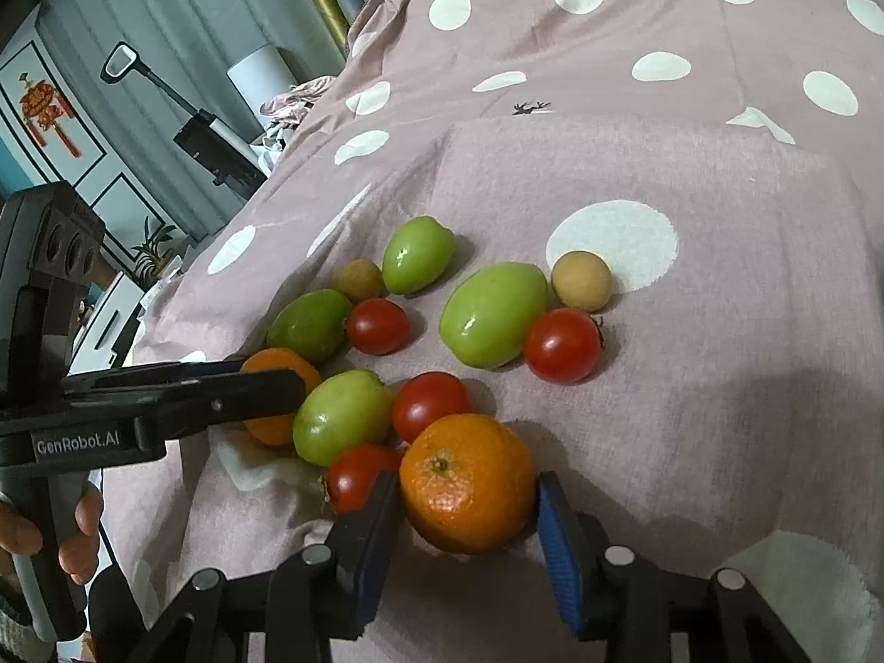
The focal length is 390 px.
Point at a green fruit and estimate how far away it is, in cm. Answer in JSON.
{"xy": [488, 316], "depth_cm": 14.0}
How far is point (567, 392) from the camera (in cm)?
14.3
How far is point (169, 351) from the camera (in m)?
0.28
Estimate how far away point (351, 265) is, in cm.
20.2
